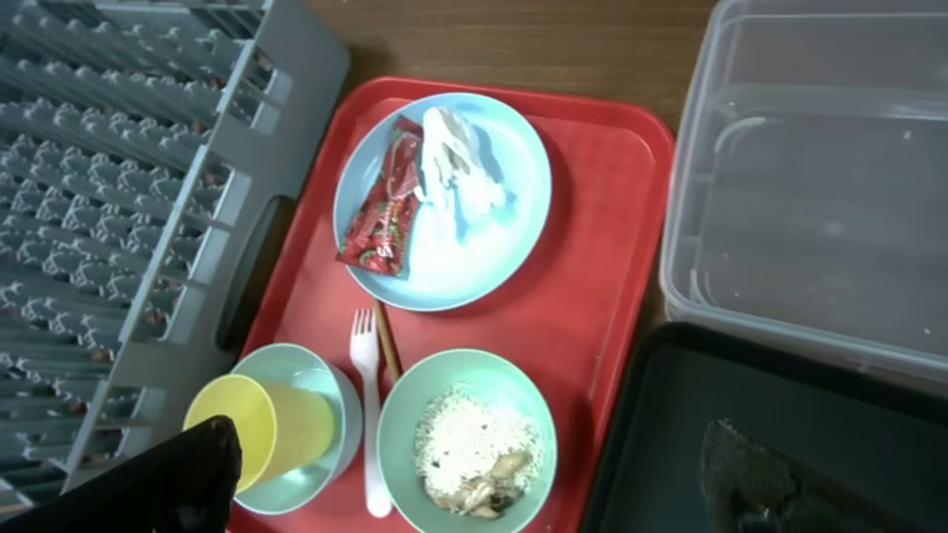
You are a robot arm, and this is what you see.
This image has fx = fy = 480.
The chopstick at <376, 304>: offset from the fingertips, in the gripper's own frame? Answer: 7.7cm left, then 11.9cm down, then 26.9cm forward
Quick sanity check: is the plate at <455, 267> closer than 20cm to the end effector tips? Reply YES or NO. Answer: NO
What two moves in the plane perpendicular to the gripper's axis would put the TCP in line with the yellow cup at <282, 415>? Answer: 12.1cm left, then 14.3cm down
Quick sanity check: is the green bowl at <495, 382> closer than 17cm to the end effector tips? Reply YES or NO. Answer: NO
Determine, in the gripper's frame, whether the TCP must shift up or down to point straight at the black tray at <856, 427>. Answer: down
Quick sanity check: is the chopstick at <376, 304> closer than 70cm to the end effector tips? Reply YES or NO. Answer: YES
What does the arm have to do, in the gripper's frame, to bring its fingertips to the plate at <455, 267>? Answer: 1.3cm left, then 8.7cm down, then 27.3cm forward
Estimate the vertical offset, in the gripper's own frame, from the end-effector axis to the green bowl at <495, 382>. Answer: 14.2cm down
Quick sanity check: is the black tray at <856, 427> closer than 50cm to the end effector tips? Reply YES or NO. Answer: YES
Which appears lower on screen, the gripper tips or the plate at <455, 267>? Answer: the gripper tips
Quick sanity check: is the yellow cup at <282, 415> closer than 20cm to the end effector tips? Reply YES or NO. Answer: NO
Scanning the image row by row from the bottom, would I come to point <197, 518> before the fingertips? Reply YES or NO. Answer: YES
